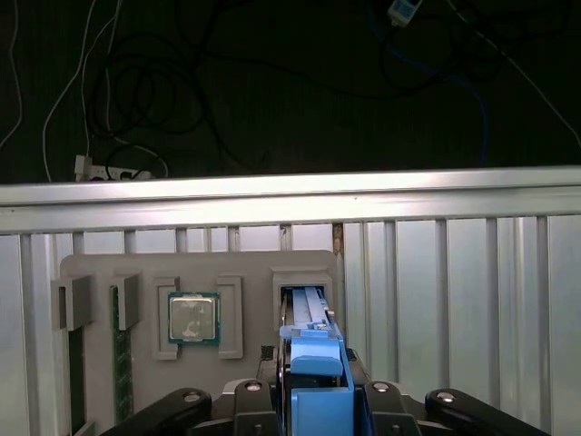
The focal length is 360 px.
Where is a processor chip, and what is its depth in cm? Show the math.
Pixel: (194, 318)
Endpoints: (169, 317), (218, 317)
Span in pixels = 218 - 169 = 49 px
True span: about 3.5 cm
Depth = focal length * true span / span in pixels = 360 * 3.5 / 49 = 25.7 cm
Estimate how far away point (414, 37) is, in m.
1.092
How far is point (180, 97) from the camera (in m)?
1.097
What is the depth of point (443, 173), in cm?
27.4
